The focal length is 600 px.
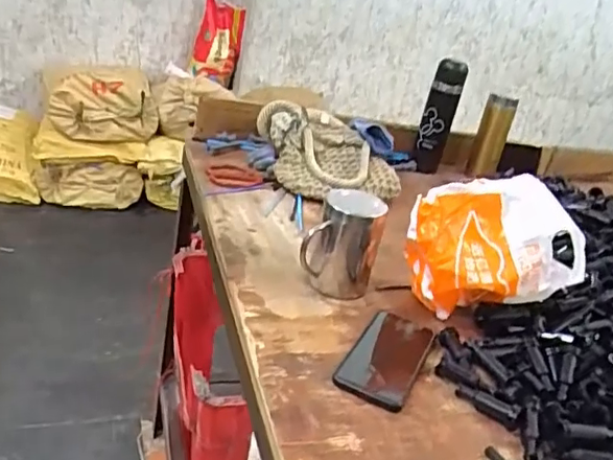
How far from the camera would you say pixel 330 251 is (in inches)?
29.89

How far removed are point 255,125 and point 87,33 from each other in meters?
1.79

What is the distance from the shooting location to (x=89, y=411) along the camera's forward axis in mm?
1449

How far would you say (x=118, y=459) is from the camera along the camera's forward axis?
133.5 cm

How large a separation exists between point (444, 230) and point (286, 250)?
23.6cm

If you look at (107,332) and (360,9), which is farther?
(360,9)

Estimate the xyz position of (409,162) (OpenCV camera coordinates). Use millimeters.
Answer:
(210, -137, 1225)

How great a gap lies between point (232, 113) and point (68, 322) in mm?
986

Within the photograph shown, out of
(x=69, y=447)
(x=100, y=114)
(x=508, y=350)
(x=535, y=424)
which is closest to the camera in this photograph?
(x=535, y=424)

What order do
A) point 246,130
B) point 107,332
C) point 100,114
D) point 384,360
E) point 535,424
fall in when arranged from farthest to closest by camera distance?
point 100,114
point 107,332
point 246,130
point 384,360
point 535,424

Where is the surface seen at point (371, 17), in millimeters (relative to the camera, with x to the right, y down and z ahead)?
(266, -875, 2482)

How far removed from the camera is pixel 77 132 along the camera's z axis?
2183mm

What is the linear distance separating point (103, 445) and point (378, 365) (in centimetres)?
84.7

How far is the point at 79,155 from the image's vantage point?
7.236 ft

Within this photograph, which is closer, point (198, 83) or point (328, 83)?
point (198, 83)

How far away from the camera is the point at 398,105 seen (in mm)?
2721

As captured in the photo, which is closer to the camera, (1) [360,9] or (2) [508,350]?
(2) [508,350]

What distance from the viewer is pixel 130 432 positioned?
140.8cm

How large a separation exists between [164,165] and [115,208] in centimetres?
26.0

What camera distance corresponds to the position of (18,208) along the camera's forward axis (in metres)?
2.22

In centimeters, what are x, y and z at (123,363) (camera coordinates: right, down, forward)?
(-48.8, 35.5, 160.9)

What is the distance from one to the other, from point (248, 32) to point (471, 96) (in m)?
1.05

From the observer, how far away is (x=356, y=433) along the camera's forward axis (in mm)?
545
